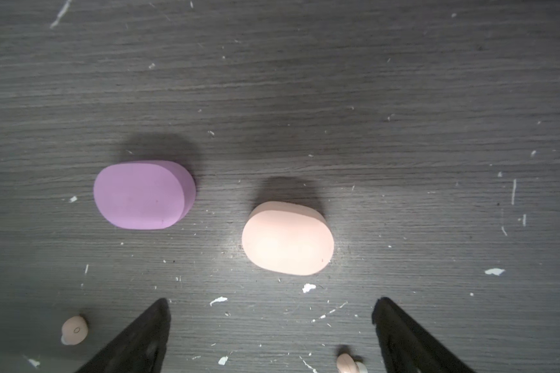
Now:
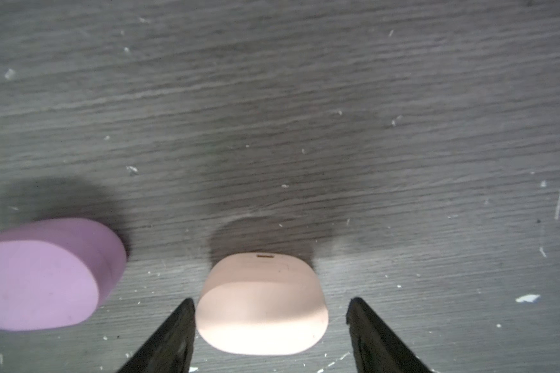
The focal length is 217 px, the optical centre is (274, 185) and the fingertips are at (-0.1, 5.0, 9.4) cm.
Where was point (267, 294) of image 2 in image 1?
[293, 222]
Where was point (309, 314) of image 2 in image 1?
[320, 242]
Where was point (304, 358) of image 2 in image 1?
[310, 302]
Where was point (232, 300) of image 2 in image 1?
[269, 223]
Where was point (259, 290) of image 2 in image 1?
[288, 218]
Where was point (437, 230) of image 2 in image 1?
[419, 202]
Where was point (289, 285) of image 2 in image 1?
[308, 217]
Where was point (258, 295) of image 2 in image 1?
[287, 222]
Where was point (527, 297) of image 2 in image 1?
[494, 270]
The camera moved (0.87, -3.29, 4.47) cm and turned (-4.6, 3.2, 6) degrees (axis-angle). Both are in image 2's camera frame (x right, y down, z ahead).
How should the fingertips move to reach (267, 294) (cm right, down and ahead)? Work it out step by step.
In image 1: (293, 222)
Lens distortion: small
With the camera's turn undone = (293, 222) rotated by (4.6, -3.2, -6) degrees = (284, 203)
Parallax in y = 203 - 294 = -91 px
Pixels from centre = 203 - 185 = 18 px
Depth = (focal length * move down - pixels from centre * move ahead) / parallax = (217 * (-3.29) - 18 * 4.47) / (-91) = (-713.93 - 80.46) / (-91) = -794.39 / (-91) = 8.7 cm
Right of the camera ~ -0.3 cm
Down from the camera ~ 4.1 cm
From the fingertips = (right, down, depth) - fingertips = (-0.3, 4.1, 8.7) - (-0.1, 5.0, 9.4) = (-0.2, -0.9, -0.7) cm
Would the fingertips close on that exact spot? maybe
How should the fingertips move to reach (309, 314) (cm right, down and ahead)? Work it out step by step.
In image 1: (320, 242)
Lens distortion: small
With the camera's turn undone = (320, 242) rotated by (4.6, -3.2, -6) degrees = (311, 219)
Parallax in y = 219 - 314 = -95 px
Pixels from centre = 219 - 185 = 34 px
Depth = (focal length * move down - pixels from centre * move ahead) / parallax = (217 * (-3.29) - 34 * 4.47) / (-95) = (-713.93 - 151.98) / (-95) = -865.91 / (-95) = 9.1 cm
Right of the camera ~ 1.5 cm
Down from the camera ~ 5.1 cm
From the fingertips = (right, down, depth) - fingertips = (1.5, 5.1, 9.1) - (-0.1, 5.0, 9.4) = (1.6, 0.1, -0.3) cm
Would the fingertips close on that exact spot? yes
